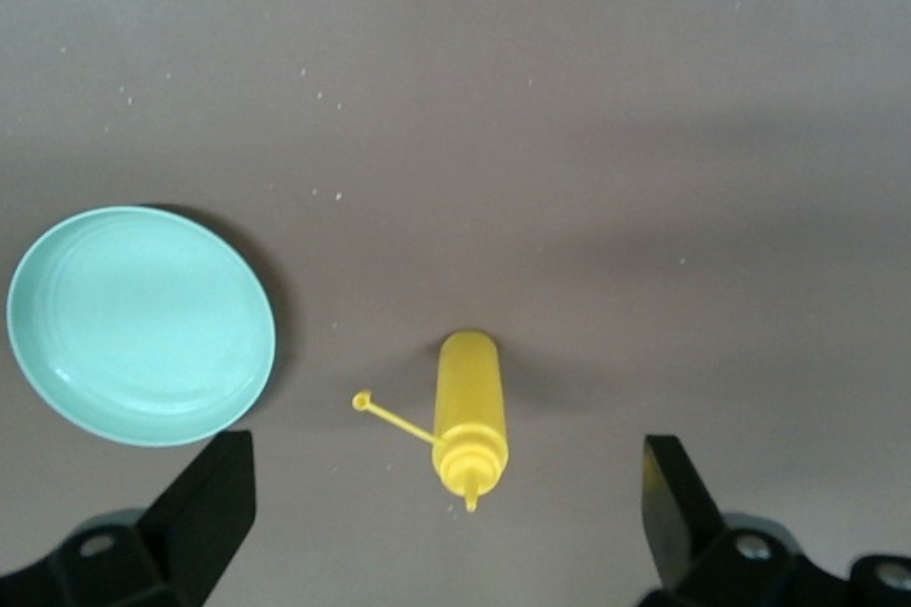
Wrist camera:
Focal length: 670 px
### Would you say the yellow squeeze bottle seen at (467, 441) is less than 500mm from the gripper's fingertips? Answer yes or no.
yes

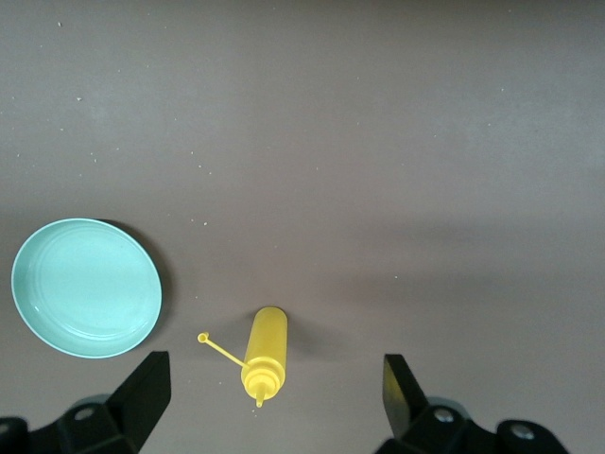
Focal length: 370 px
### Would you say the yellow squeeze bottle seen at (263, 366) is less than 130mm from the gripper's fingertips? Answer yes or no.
no

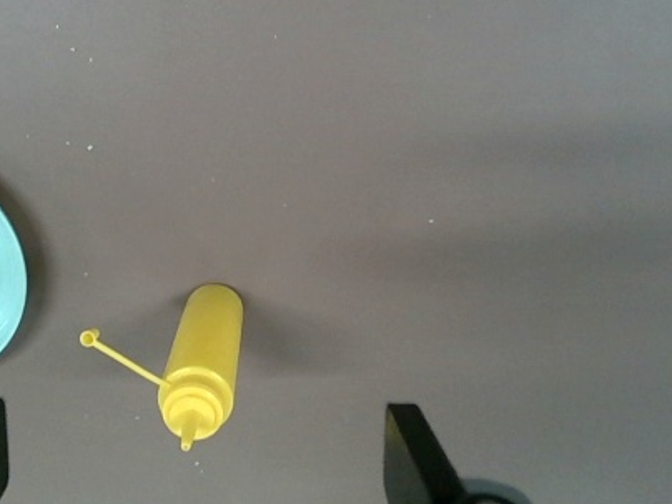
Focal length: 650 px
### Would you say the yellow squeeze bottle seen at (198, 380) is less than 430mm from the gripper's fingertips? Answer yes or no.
yes

